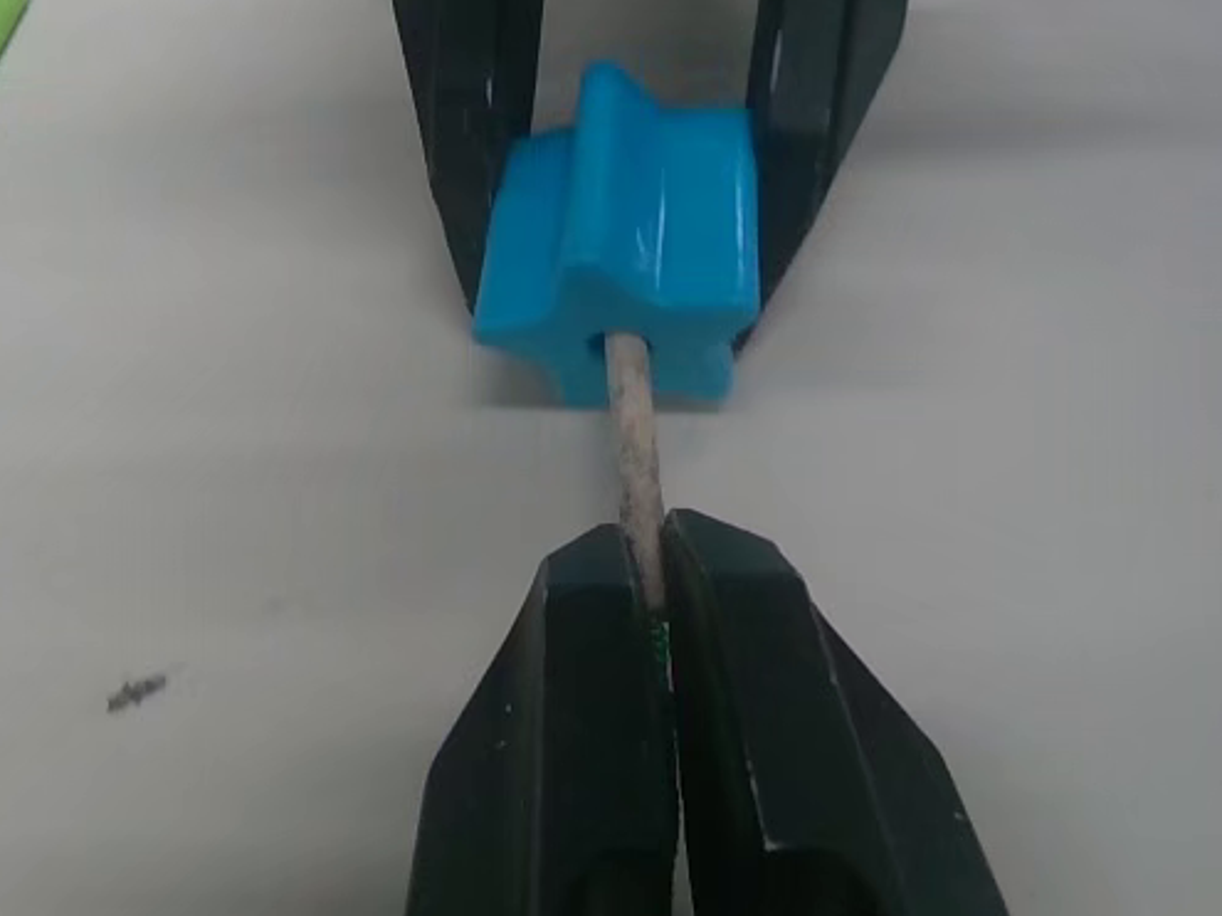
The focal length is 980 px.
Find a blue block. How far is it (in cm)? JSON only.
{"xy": [625, 265], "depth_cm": 10.3}
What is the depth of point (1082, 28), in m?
0.147
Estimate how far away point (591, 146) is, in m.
0.109
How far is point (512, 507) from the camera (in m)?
0.120
